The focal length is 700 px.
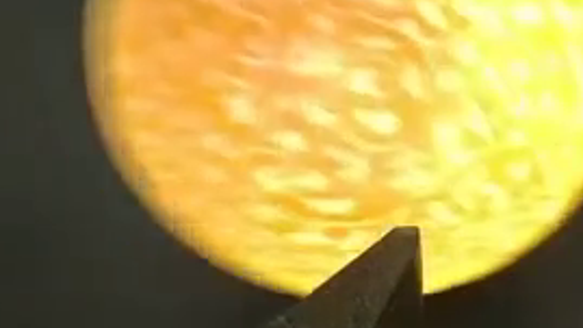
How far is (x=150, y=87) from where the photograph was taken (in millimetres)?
172

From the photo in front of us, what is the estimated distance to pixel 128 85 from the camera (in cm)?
16.6

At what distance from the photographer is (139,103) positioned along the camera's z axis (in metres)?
0.167

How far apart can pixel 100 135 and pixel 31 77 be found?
27 mm

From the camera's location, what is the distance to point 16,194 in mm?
228

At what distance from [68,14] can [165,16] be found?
67 millimetres

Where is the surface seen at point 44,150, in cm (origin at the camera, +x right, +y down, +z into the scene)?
(-7.0, -0.4, 22.8)

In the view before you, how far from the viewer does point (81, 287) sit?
22.3 cm

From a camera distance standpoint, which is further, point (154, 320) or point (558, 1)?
point (154, 320)

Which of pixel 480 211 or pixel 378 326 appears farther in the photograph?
pixel 480 211

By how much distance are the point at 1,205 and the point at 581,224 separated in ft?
0.572

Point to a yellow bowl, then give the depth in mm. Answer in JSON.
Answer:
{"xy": [354, 31], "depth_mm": 212}

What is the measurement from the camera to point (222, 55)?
198mm

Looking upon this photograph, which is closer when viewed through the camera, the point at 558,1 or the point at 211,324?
the point at 558,1

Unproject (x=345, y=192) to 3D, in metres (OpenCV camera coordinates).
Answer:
(0.016, 0.008, 0.204)

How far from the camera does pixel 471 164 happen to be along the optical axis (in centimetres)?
19.9

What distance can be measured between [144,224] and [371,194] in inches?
2.70

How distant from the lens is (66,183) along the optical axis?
0.744ft
